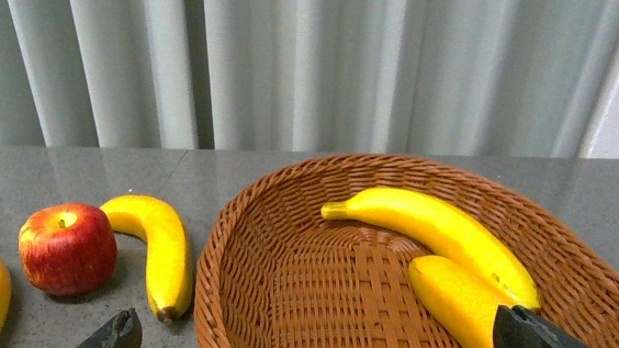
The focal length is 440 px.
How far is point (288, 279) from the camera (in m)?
0.351
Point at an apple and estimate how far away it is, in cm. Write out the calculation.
Pixel: (66, 239)
Edges: (58, 206), (77, 293)
Span in pixels = sqrt((77 - 58)^2 + (293 - 206)^2) = 89 px
Physical span: about 7.1 cm
Depth = focal length * physical span / span in pixels = 440 * 7.1 / 89 = 35.1 cm
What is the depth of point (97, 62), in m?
0.593
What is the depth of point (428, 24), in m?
0.578
